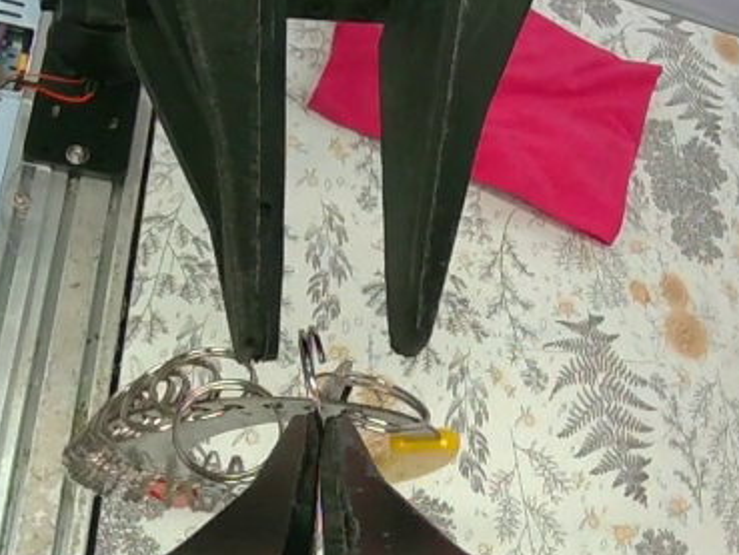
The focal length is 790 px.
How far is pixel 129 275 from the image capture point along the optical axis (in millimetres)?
532

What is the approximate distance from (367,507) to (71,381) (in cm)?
43.6

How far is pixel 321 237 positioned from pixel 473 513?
0.230 m

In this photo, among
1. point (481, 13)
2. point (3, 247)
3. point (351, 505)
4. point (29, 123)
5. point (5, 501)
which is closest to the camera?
point (351, 505)

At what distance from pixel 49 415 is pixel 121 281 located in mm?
102

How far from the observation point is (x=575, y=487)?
58.8 centimetres

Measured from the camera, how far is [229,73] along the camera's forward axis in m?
0.117

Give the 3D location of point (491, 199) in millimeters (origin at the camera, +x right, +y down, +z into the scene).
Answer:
(100, -64, 664)

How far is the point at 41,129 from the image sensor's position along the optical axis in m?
0.537

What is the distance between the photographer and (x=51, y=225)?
52.0cm

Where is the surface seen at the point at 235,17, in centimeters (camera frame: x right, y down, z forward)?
(-2.0, -3.7, 11.5)

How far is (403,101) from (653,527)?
54.7 centimetres

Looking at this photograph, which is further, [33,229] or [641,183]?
[641,183]

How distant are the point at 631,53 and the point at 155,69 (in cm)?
74.1

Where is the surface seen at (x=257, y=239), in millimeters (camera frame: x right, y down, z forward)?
(-18, -6, 127)

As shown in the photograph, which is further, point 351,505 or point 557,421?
point 557,421

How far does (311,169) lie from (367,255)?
0.266ft

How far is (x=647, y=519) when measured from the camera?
60.0cm

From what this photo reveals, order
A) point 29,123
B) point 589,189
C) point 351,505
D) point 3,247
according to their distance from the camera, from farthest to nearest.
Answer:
point 589,189 > point 29,123 > point 3,247 > point 351,505

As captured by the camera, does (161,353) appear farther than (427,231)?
Yes

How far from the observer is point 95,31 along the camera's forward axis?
0.517 metres

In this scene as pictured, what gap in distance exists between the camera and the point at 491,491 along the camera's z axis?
0.561 metres

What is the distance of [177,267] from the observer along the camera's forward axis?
1.775 feet
